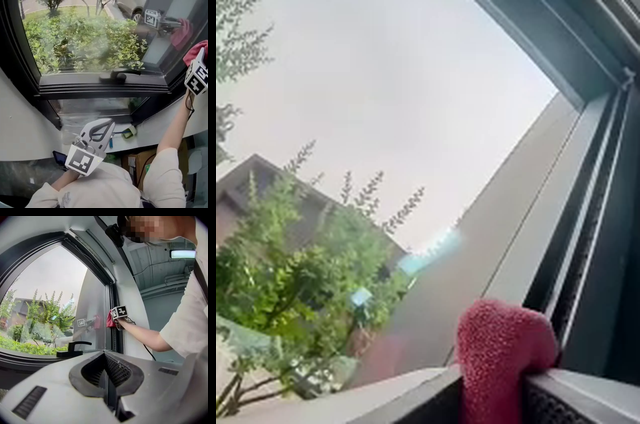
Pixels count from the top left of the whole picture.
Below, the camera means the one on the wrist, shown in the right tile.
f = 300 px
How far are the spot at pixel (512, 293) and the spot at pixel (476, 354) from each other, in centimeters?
Approx. 7.6 cm.
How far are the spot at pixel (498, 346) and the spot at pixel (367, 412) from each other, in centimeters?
Approx. 4.8 cm.
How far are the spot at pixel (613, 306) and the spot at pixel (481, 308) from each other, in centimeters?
Approx. 8.0 cm.
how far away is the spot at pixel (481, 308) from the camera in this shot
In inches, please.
Approx. 4.1 in.
